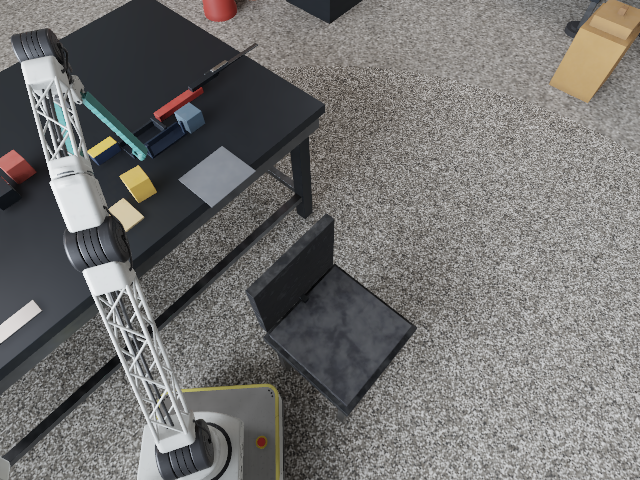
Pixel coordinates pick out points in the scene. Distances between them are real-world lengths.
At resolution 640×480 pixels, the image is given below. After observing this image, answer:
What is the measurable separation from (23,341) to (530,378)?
7.038ft

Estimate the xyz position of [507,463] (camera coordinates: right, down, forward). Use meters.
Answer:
(0.844, 1.006, 1.909)

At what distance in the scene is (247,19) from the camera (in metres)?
3.566

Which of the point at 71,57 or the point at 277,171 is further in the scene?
the point at 277,171

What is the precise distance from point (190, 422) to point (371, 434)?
998 millimetres

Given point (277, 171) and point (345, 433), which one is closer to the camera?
point (345, 433)

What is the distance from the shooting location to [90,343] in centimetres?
220.9

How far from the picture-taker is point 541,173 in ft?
8.918

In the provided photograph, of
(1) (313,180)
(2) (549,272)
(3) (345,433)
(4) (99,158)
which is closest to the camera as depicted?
(4) (99,158)

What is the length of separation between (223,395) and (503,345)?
1405 millimetres

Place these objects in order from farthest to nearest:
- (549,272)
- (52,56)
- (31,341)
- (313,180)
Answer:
(313,180) → (549,272) → (31,341) → (52,56)

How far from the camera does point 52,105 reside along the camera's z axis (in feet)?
3.521

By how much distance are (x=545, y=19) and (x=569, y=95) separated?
0.900m

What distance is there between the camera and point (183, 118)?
5.674ft

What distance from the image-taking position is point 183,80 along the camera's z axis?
6.386 feet

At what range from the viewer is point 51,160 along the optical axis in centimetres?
102.7

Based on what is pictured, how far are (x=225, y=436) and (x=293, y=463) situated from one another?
1.699ft

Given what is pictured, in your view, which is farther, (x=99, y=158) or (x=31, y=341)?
(x=99, y=158)

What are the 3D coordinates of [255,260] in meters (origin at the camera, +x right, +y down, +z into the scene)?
(-0.370, 0.118, 2.436)

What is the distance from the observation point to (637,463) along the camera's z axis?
1.902 meters

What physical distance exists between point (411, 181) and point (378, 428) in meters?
1.477

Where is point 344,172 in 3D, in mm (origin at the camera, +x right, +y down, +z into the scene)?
(158, -437, 2744)

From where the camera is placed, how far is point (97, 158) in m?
1.674
